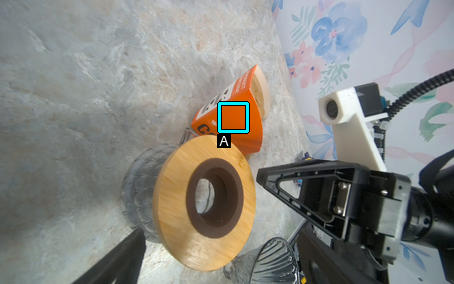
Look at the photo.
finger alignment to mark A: 0.016 meters to the right and 0.024 meters up
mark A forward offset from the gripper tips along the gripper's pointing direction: 0.141 meters
